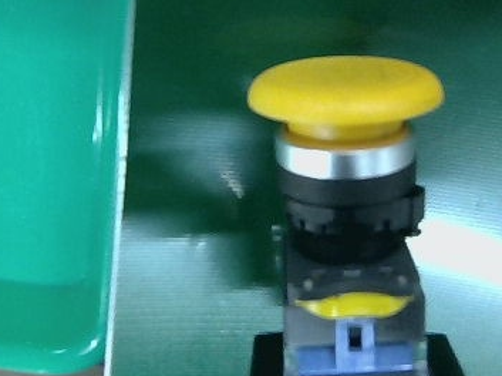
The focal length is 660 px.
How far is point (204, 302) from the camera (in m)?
0.17
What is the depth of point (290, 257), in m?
0.13
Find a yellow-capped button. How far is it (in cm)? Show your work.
Pixel: (329, 97)
Endpoints: (249, 98), (442, 98)
Span in pixels = 442 − 249 = 193 px
True span ≈ 3.8 cm
Depth = focal length × true span / span in pixels = 660 × 3.8 / 193 = 13.0 cm
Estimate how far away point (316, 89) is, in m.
0.12
